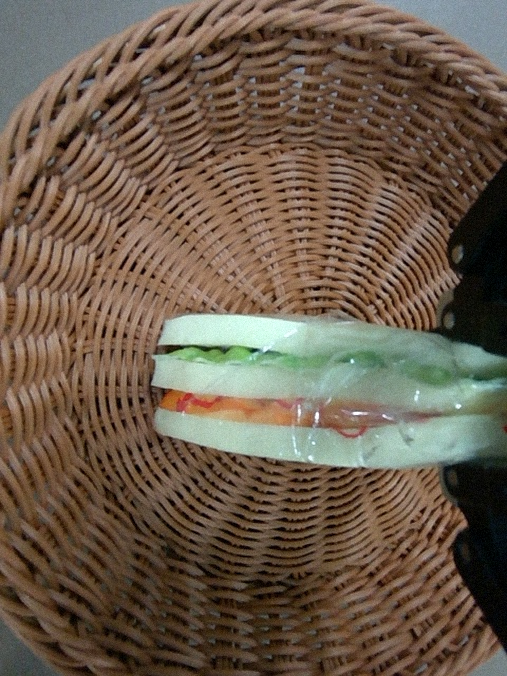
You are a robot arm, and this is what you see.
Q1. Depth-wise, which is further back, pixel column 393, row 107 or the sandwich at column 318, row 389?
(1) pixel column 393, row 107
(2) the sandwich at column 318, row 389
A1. (1)

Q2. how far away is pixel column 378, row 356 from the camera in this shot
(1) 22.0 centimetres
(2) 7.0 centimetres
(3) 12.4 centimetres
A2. (3)

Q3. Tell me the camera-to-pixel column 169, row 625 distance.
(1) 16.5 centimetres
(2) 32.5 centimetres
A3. (1)

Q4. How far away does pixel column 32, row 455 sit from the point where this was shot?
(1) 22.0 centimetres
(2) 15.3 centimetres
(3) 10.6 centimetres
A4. (2)

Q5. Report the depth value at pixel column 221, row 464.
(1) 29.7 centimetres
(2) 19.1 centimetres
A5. (2)

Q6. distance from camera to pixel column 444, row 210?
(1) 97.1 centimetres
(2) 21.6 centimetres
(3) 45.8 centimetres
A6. (2)

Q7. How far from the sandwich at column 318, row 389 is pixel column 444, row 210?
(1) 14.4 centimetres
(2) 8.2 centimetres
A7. (1)

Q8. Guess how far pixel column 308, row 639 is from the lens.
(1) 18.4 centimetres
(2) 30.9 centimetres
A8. (1)

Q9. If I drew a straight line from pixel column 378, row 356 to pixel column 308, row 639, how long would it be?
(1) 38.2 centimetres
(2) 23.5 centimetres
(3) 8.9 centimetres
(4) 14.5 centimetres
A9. (4)

